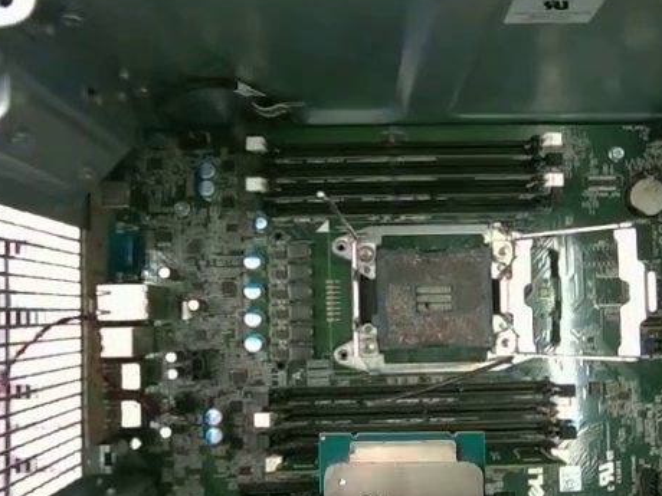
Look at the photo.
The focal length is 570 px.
- Quick one: depth of the spot at (397, 315)?
- 289 millimeters
- What's the camera's distance to the bare socket seen at (429, 289)?
- 290 millimeters
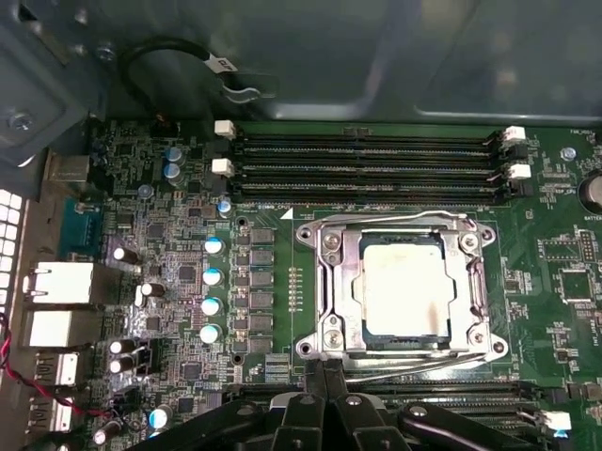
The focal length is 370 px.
- Quick one: depth of the cpu seen at (407, 290)?
- 179 millimeters
- What's the camera's distance to the spot at (337, 67)?
- 167 millimeters
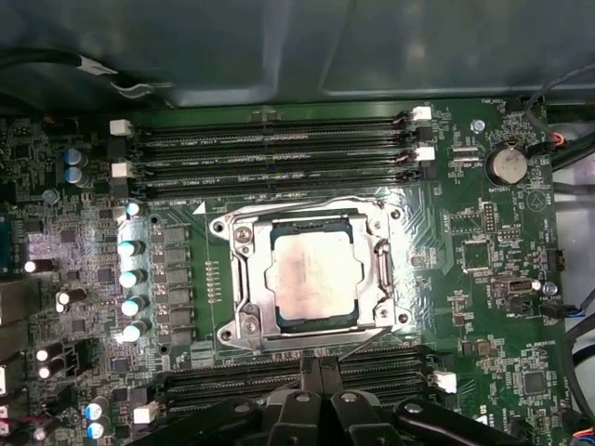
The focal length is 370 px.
- Quick one: depth of the spot at (408, 377)?
- 197 millimeters
- What's the camera's distance to the spot at (407, 393)?
- 196 millimeters
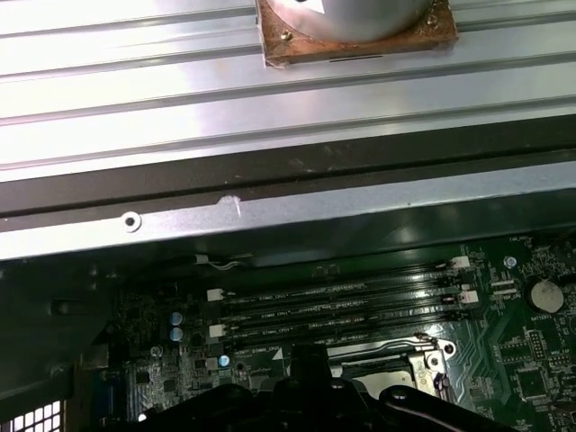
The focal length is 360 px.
- Quick one: depth of the case wall seen at (271, 211)?
- 84 millimeters
- What's the camera's distance to the spot at (338, 218)?
- 85 millimeters
